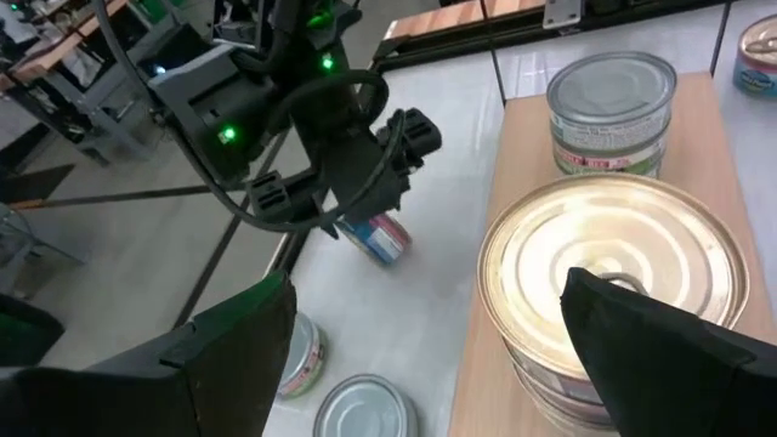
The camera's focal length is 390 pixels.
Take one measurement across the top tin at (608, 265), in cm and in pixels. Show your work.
Real size ≈ 9.2 cm
Endpoints: (488, 310), (723, 224)
Size in the image = √((723 − 488)² + (310 − 224)²) = 250 px
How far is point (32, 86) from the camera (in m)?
3.11
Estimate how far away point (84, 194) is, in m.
3.28
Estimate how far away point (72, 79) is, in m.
3.14
